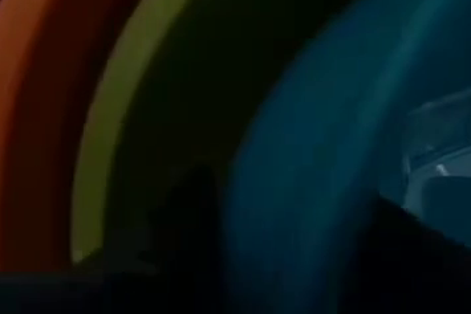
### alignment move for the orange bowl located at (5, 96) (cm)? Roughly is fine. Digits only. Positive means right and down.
[-5, -3]

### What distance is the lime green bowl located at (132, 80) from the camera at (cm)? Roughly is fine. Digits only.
9

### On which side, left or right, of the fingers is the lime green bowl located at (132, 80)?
left

